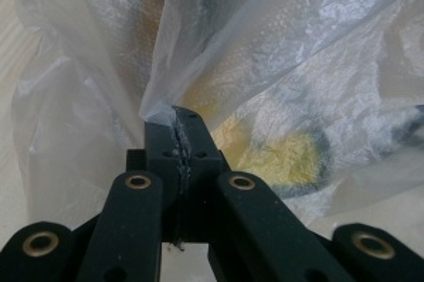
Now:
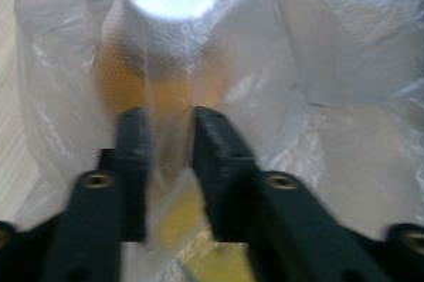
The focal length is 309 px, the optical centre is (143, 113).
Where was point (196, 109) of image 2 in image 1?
moved
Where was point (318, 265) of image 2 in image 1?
on the gripper
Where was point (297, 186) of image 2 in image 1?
on the gripper
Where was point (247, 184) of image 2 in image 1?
on the gripper
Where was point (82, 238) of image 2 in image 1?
on the gripper
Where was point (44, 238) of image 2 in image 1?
on the gripper
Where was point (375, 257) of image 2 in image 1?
on the gripper
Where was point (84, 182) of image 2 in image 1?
on the gripper
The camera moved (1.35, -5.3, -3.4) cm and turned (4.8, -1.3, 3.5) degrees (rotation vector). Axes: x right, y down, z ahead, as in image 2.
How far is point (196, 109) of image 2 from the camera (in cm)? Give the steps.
Same point in image 1: it moved, so can't triangulate
Depth ≈ 10.3 cm
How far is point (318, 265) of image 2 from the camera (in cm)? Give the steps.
Same point in image 1: it moves with the camera, so can't triangulate
Depth ≈ 4.8 cm
